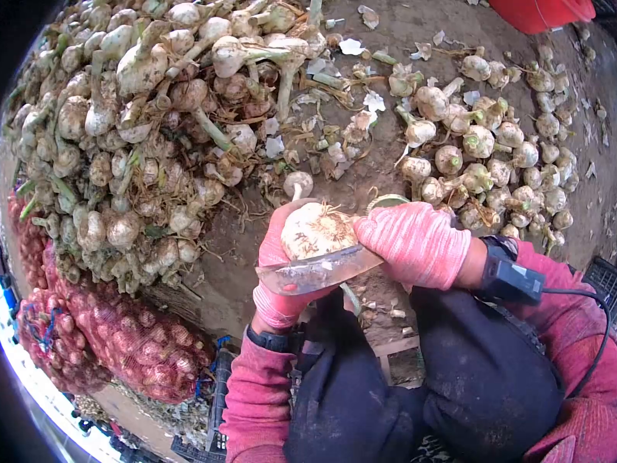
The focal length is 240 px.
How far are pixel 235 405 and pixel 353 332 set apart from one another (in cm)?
18.8

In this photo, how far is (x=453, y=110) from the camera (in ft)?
1.02

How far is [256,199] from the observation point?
446 mm

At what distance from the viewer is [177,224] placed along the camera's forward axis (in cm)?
37.9

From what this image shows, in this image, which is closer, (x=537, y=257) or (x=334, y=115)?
(x=537, y=257)

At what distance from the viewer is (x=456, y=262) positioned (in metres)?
0.18

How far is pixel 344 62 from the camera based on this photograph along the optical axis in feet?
1.11

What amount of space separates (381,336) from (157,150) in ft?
2.04

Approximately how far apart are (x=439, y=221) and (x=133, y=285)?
593 millimetres

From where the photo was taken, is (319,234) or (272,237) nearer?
(319,234)

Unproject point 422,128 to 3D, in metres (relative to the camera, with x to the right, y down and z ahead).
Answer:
(0.180, -0.167, 0.323)

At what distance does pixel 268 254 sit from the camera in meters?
0.22

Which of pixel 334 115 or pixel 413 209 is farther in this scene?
pixel 334 115

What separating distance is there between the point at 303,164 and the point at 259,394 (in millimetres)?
363

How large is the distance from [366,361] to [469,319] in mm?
140

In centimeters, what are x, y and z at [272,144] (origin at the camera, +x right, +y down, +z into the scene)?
(-6.6, -15.2, 39.9)

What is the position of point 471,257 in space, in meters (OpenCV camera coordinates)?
(0.156, 0.026, 0.189)

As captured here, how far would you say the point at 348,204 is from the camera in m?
0.43

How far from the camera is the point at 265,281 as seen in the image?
16.6 centimetres

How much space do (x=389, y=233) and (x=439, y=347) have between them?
0.462 feet

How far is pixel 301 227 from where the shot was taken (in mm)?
199
